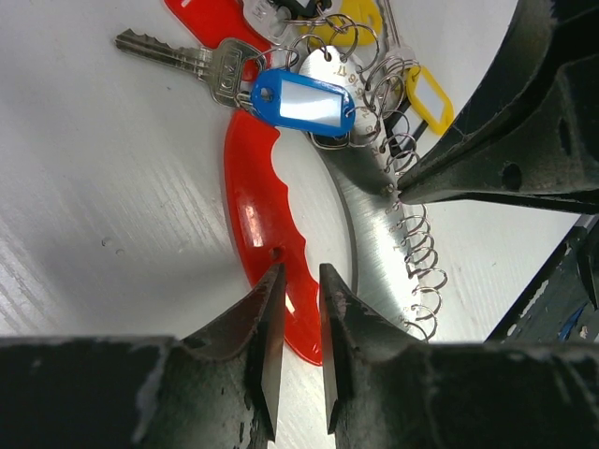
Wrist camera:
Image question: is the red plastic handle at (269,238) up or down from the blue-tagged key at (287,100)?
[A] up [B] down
B
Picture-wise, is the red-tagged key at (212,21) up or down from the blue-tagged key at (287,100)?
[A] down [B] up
B
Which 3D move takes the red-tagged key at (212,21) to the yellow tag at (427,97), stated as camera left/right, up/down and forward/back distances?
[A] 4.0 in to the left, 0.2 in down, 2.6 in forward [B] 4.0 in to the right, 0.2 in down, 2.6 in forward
B
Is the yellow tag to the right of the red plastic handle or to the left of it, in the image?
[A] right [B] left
A
